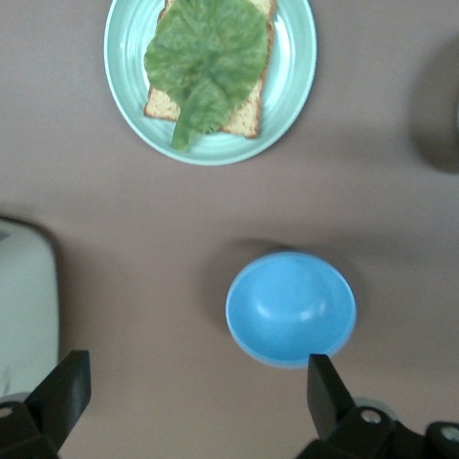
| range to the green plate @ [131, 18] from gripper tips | 0.338m |
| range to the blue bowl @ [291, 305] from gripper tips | 0.291m |
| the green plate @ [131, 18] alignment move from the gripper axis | 0.078m to the left, then 0.251m up |
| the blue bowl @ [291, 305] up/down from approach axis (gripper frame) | 0.047m down |
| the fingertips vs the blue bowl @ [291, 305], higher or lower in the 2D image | lower |
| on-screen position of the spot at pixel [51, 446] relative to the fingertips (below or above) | below |
